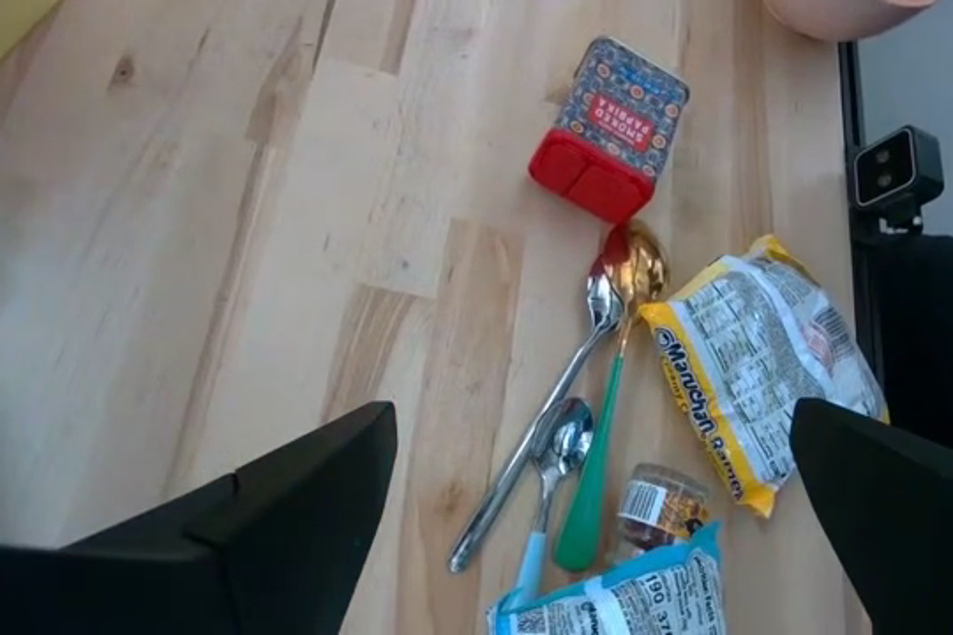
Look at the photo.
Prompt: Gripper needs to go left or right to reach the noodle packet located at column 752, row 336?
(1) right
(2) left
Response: 1

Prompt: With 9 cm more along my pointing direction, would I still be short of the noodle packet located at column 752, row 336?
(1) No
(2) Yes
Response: 2

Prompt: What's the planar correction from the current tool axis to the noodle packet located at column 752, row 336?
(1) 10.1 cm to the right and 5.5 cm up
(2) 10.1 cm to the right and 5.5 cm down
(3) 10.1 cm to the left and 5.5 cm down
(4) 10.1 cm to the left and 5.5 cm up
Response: 2

